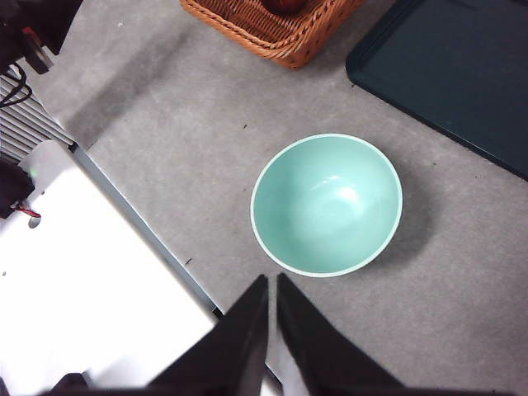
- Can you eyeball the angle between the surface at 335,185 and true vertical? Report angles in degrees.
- about 71°
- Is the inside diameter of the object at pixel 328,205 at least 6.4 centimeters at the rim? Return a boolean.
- true
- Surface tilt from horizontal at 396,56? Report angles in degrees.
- about 1°
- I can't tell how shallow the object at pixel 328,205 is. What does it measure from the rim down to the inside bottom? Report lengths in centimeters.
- about 4.1 centimeters
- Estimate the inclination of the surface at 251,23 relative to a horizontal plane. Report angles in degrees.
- about 1°
